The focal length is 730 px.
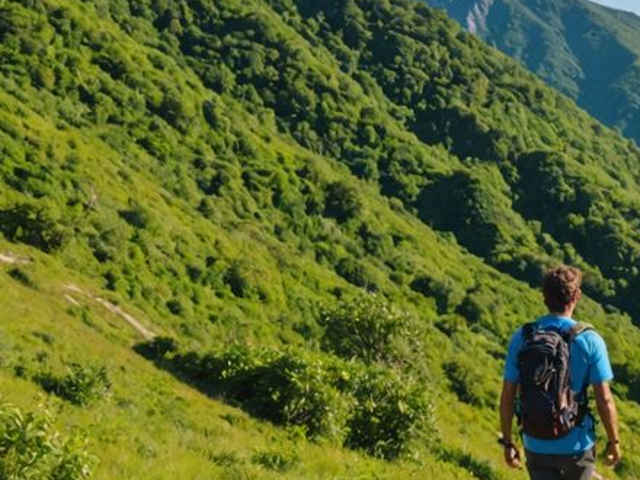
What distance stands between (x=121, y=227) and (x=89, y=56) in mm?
31205

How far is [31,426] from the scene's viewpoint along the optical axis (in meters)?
5.70

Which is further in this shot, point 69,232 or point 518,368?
point 69,232

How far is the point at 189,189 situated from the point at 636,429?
1465 inches

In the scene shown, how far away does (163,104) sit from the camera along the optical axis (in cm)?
6804

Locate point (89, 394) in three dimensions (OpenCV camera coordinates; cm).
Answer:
(-325, 230, 1169)

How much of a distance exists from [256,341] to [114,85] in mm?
35269

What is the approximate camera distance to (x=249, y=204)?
6337cm

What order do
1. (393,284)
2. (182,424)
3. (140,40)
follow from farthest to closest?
(140,40) → (393,284) → (182,424)

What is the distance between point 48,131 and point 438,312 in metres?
31.5

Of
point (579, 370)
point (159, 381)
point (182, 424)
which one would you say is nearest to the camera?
point (579, 370)

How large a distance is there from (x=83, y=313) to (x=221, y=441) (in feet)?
57.4

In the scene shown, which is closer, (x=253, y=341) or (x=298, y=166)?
(x=253, y=341)

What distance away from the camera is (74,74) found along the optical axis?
210ft

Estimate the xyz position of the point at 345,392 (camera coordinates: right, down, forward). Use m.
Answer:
(0.50, 2.76, 13.37)

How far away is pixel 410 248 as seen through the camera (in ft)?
231

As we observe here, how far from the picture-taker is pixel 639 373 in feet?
200

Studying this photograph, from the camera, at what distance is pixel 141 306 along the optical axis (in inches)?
1395

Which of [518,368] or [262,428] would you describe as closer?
[518,368]

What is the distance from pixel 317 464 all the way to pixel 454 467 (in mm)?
2622

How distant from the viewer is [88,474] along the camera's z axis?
595cm

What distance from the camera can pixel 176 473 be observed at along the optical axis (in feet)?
25.3

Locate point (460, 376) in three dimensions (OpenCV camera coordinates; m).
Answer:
(7.97, 7.75, 40.62)
